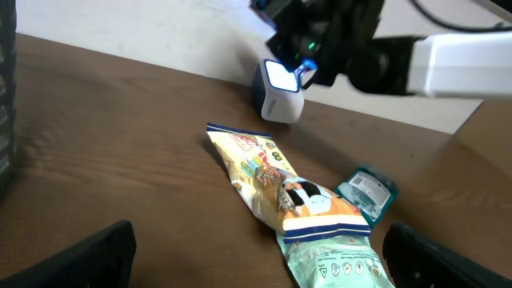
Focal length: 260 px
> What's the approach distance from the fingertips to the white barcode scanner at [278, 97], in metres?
The axial distance from the jaws to the white barcode scanner at [278, 97] is 0.408m.
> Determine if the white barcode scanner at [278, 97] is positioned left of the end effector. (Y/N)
N
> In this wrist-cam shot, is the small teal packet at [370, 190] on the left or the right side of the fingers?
With the gripper as reference, the small teal packet at [370, 190] sits to the right.
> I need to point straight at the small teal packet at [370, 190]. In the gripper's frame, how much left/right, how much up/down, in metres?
The alignment correction needed for the small teal packet at [370, 190] in the end effector's frame is 0.165m right and 0.155m down.
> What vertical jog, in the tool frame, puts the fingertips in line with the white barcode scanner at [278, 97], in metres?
For the arm to point straight at the white barcode scanner at [278, 97], its up/down shift in the tool frame is 0.063m down.
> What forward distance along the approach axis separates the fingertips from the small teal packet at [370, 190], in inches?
The gripper's remaining advance to be level with the small teal packet at [370, 190] is 9.4in.
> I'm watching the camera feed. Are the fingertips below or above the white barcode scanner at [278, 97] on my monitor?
The fingertips appear below the white barcode scanner at [278, 97] in the frame.
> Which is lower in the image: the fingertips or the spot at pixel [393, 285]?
In the image, the spot at pixel [393, 285] appears lower than the fingertips.
